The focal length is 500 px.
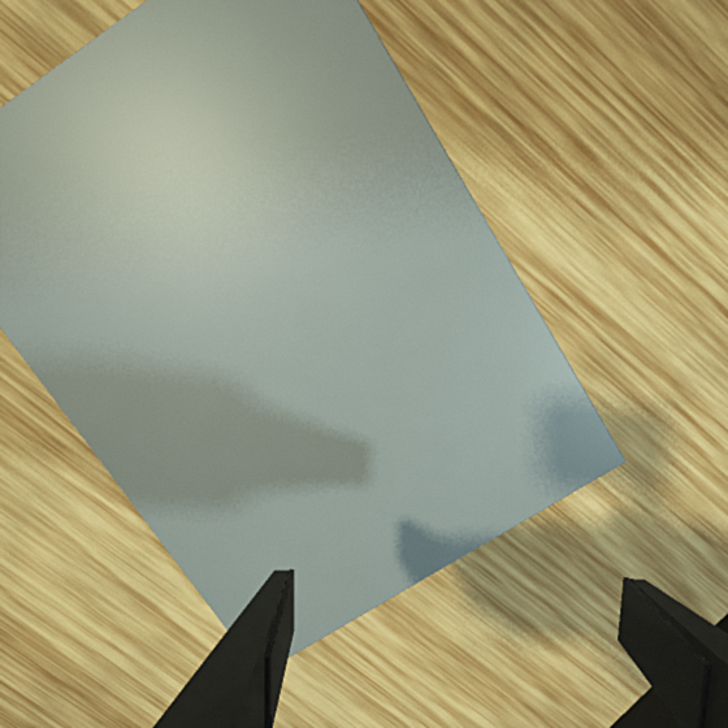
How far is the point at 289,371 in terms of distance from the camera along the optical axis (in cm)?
20.1

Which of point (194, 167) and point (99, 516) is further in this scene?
point (99, 516)

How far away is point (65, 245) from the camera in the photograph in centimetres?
19.4

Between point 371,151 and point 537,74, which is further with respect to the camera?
point 537,74

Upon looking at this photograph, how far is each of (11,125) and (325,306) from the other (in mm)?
136

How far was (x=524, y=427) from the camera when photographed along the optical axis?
205mm

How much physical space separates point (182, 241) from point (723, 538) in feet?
1.02

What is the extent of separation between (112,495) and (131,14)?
0.22 metres

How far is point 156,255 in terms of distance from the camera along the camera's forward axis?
0.638ft

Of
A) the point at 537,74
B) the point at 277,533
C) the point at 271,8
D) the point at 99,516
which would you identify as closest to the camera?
the point at 271,8

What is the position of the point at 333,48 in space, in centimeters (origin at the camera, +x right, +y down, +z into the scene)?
(-1.1, -11.6, 18.3)

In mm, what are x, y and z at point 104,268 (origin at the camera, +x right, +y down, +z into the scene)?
(-102, -38, 195)

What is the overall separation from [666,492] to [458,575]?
0.394 ft

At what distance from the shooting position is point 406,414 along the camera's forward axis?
204 millimetres

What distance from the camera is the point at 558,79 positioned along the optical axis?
0.23m

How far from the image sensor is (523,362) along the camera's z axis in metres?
0.20

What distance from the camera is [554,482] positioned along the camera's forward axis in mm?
209

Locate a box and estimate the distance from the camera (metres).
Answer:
[280,307], 0.197 metres
